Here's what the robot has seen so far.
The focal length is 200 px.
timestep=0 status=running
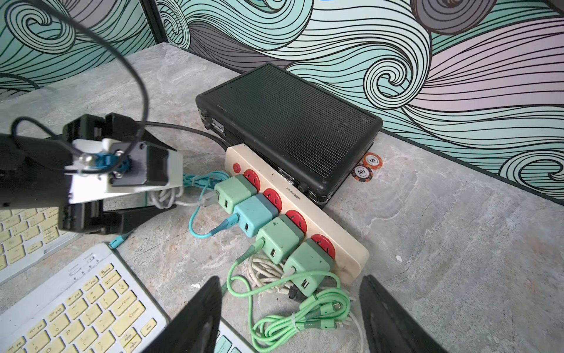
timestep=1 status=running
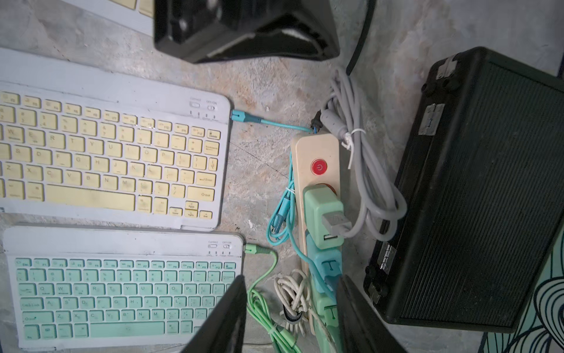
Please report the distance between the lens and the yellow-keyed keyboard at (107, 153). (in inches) Maybe 8.3 in.
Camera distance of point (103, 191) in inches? Maybe 8.5 in.
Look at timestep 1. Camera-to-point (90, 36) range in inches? Point (90, 36) sits about 7.5 in away.
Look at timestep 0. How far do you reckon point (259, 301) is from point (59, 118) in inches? Straight line: 19.7 in.
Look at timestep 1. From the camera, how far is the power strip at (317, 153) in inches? The camera is 8.2 in from the power strip at (317, 153).
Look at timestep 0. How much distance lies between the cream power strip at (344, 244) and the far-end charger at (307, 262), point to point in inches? About 2.0 in apart.
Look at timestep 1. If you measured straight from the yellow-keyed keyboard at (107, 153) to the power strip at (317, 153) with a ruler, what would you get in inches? Somewhere around 8.8 in.
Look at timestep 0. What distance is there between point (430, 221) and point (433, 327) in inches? Around 5.8 in.
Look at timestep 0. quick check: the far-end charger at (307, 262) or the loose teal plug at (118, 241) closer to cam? Closer: the far-end charger
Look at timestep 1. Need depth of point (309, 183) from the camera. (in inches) Maybe 8.3 in.
